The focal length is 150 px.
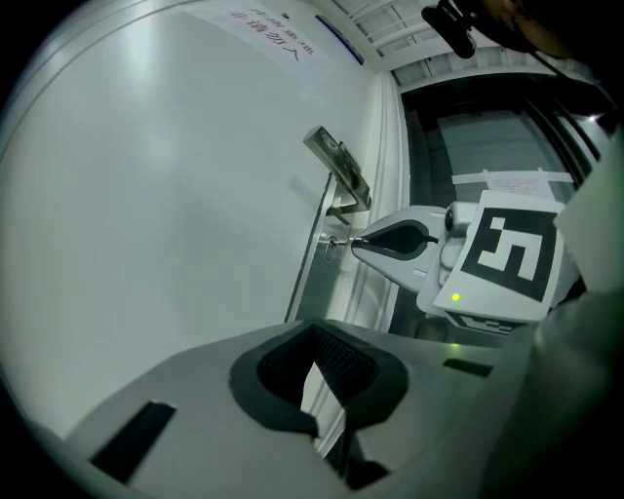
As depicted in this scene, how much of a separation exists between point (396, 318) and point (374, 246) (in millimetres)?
374

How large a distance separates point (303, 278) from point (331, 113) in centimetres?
31.2

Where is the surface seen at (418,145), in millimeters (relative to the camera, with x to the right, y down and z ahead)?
(510, -500, 533)

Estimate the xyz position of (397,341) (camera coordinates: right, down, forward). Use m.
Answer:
(0.048, 0.053, 0.069)

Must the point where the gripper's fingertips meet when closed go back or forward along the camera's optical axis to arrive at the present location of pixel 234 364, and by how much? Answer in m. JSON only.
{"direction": "back", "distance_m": 0.059}

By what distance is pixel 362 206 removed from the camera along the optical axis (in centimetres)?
19.8

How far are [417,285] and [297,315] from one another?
14.6 centimetres

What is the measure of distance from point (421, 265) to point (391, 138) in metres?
0.424

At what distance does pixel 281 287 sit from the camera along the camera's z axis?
0.176m

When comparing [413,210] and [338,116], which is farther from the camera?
[338,116]

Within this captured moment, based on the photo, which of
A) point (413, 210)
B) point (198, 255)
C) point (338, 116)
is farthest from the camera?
point (338, 116)

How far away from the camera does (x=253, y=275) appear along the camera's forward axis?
151 millimetres

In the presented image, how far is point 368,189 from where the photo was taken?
0.178 meters

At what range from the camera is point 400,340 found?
0.070m

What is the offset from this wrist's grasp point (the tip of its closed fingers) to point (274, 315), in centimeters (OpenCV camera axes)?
(-5.5, 2.9, 5.9)

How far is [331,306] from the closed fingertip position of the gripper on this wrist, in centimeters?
12.6

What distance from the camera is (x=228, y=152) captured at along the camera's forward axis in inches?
4.87

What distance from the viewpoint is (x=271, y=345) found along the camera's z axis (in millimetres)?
70

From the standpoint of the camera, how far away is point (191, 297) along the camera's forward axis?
10.9 cm

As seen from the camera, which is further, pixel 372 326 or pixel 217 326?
pixel 372 326

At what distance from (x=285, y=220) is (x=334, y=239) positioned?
0.282ft

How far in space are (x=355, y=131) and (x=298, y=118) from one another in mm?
176

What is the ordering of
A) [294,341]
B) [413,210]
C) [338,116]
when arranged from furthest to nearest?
1. [338,116]
2. [413,210]
3. [294,341]

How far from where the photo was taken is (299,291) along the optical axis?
0.624ft

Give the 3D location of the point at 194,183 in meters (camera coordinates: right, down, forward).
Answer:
(-0.108, -0.060, 0.106)

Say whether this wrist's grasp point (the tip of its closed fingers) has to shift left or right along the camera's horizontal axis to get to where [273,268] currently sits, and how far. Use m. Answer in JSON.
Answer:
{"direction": "left", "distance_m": 0.054}
